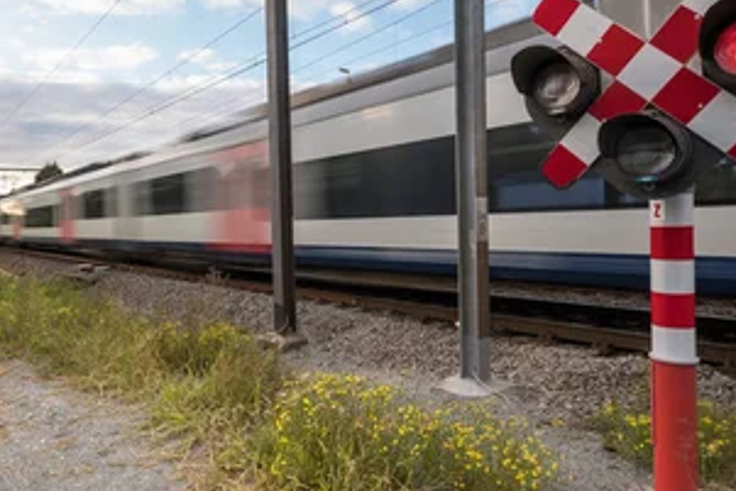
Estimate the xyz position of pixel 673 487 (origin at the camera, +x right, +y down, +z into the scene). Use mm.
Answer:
(1107, 883, 2284)

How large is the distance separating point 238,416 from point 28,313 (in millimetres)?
4190

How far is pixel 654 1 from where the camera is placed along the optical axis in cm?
205

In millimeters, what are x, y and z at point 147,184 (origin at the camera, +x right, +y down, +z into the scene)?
(-5502, -1530, 13901)

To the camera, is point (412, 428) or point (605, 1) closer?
point (605, 1)

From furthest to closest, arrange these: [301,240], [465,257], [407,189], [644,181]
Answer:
[301,240] > [407,189] > [465,257] > [644,181]

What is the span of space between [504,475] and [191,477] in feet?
4.60

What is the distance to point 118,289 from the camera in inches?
445

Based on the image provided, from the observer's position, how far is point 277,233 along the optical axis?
255 inches

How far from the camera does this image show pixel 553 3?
2114 millimetres

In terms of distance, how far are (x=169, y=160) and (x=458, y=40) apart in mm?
9719

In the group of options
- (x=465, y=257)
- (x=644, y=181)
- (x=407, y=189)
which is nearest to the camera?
(x=644, y=181)

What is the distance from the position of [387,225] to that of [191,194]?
584 centimetres

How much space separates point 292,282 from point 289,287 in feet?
0.27

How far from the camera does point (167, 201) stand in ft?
42.7

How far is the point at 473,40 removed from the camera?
4677mm

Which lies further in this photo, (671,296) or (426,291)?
(426,291)

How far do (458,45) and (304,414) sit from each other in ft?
10.7

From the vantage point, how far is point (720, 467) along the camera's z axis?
9.39 feet

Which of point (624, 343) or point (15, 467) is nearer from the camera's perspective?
point (15, 467)

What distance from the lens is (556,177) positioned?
2251 millimetres

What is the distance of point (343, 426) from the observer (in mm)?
2706

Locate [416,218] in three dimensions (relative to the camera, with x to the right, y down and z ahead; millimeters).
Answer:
(581, -362, 7523)
